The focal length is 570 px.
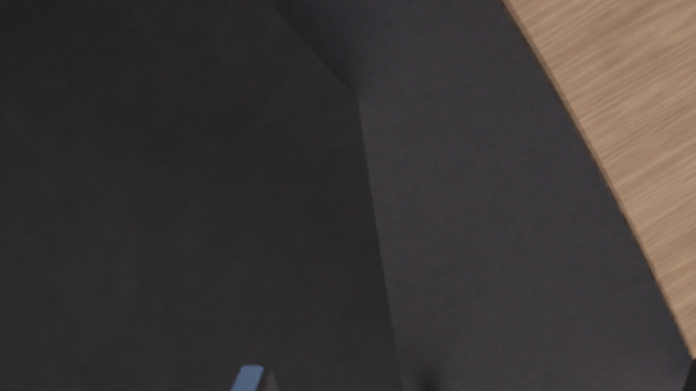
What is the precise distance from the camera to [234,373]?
1.312 feet

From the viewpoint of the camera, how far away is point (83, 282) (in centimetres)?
33.0

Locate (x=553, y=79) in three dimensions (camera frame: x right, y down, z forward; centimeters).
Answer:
(8.5, -5.0, 22.3)

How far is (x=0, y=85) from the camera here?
34.8cm

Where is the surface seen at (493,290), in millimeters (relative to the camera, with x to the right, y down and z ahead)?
(396, 260, 1494)

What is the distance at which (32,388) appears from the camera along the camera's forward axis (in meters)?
0.258

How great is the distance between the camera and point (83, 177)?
14.95 inches

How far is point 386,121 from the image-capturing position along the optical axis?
1.152 m

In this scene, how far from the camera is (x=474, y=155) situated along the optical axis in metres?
1.215

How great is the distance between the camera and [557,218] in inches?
53.04

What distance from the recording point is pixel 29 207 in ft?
1.057

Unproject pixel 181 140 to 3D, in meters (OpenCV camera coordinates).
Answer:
(-0.157, -0.052, 0.516)
